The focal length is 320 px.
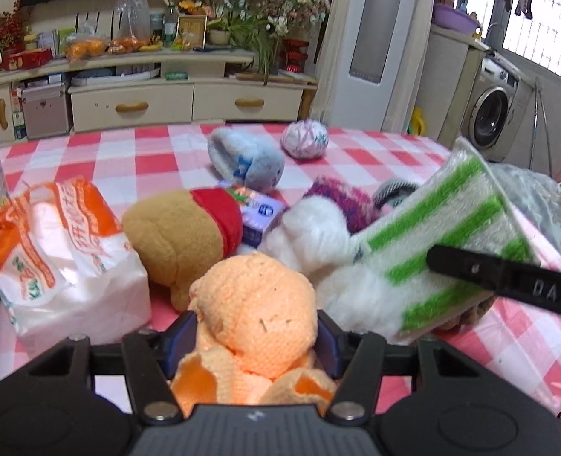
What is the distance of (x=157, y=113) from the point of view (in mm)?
1184

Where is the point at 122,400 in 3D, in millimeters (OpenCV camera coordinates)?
(-89, 99, 146)

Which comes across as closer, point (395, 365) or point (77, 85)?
point (395, 365)

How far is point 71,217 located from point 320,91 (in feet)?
4.746

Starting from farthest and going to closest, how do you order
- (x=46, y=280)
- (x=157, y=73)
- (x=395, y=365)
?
(x=157, y=73), (x=46, y=280), (x=395, y=365)

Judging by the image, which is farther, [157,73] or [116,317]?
[157,73]

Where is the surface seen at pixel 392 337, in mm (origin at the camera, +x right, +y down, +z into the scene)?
(73, 69, 189)

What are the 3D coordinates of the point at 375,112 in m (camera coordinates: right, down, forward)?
(0.464, -0.557, 1.428)

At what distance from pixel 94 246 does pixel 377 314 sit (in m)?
0.176

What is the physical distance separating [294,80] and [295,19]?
31.9 cm

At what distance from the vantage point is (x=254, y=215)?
266mm

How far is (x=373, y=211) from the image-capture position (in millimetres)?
285

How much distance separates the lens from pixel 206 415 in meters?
0.055

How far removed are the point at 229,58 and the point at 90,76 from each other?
582 mm

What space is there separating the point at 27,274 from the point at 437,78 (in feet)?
6.696

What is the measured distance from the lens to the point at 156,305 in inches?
8.10

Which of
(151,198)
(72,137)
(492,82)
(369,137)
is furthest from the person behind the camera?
(492,82)

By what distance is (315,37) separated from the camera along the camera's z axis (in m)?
1.440

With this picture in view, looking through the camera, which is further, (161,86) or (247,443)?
(161,86)

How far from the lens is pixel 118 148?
374 millimetres

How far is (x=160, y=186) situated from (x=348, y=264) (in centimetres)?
21.8

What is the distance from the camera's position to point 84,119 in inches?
41.42

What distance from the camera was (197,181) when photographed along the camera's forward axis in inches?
13.50
